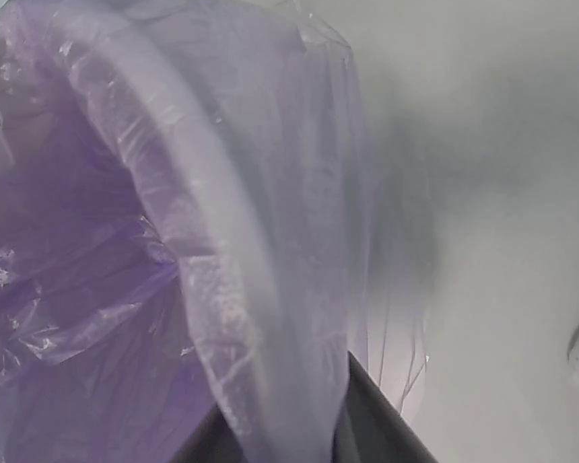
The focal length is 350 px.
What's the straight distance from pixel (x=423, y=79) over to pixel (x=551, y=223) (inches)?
6.7 inches
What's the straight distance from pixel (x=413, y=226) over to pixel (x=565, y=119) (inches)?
6.5 inches
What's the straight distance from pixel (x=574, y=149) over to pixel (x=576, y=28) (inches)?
4.9 inches
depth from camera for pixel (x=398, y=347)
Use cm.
28.6 centimetres
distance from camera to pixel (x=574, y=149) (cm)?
23.2 centimetres
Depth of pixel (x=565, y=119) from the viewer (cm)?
23.6 centimetres
